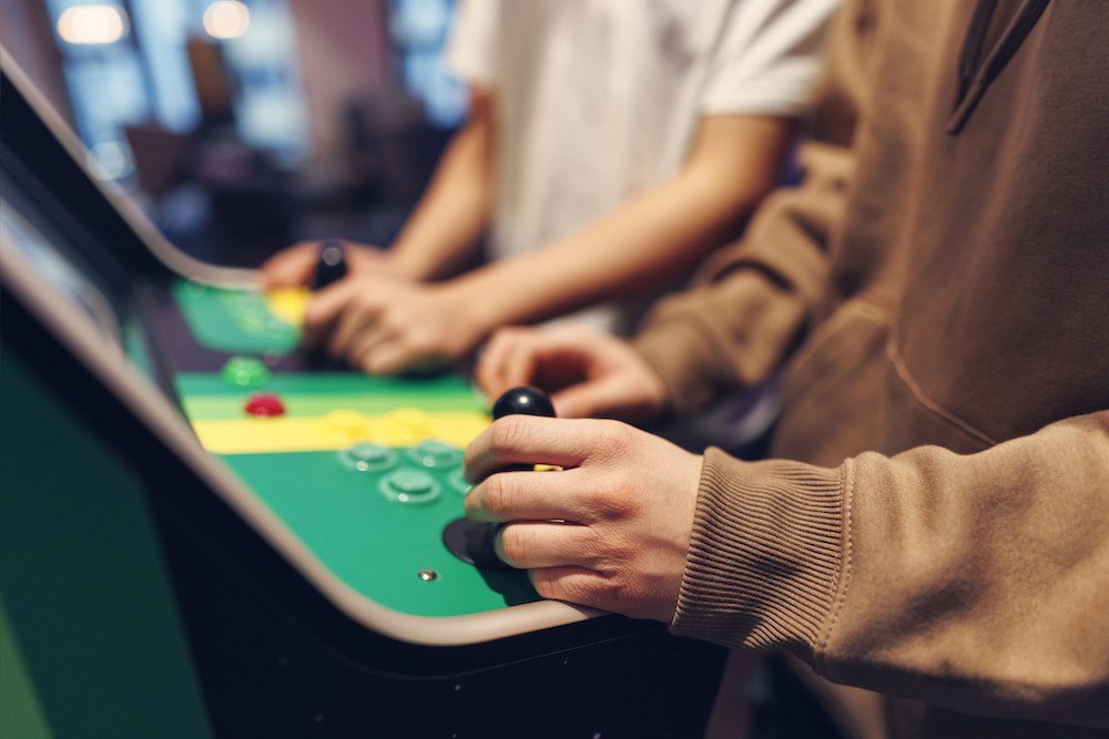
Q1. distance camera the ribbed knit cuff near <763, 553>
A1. 32.1 cm from the camera.

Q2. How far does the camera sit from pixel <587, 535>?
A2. Looks like 32.4 cm.

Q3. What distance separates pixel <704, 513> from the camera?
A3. Roughly 31.8 cm from the viewpoint.

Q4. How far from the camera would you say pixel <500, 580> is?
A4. 34.8 cm or so.

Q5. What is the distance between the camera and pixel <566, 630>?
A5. Approximately 32.1 cm.

